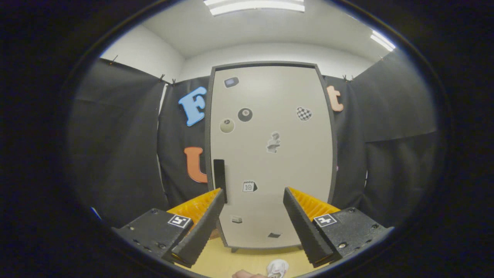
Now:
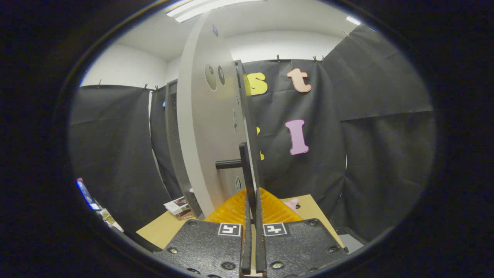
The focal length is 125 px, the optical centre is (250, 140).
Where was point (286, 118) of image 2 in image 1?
hidden
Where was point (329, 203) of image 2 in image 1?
hidden
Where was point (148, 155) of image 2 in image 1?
[151, 157]
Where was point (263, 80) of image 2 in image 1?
hidden
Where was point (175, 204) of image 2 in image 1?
hidden
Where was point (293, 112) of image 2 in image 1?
hidden
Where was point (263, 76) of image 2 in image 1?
hidden
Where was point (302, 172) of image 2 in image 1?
hidden
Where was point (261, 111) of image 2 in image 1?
hidden
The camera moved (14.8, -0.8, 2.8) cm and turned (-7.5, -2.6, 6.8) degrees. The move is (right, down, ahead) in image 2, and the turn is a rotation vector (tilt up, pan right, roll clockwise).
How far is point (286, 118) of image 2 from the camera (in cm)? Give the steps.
Same point in image 1: hidden, so can't triangulate
Estimated depth ≈ 95.0 cm
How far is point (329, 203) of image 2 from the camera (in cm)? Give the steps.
Same point in image 1: hidden, so can't triangulate
Estimated depth ≈ 88.1 cm
